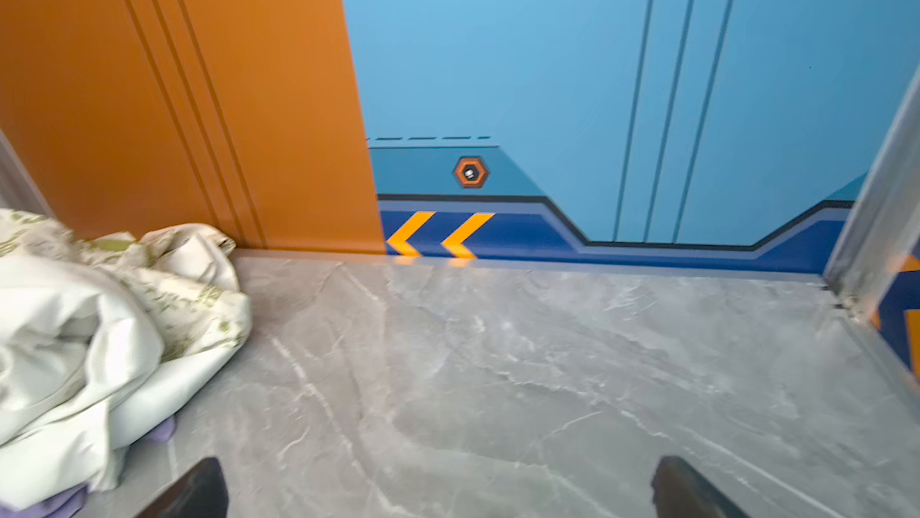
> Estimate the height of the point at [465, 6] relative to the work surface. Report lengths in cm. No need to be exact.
29
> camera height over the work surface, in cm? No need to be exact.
36
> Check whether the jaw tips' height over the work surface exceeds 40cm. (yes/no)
No
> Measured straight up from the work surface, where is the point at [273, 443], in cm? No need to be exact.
0
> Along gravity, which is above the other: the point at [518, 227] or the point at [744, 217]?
point at [744, 217]
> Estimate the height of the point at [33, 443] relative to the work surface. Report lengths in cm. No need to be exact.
7
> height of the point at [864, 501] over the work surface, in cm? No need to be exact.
0
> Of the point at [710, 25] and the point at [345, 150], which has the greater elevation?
point at [710, 25]
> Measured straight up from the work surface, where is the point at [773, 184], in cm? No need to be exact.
10
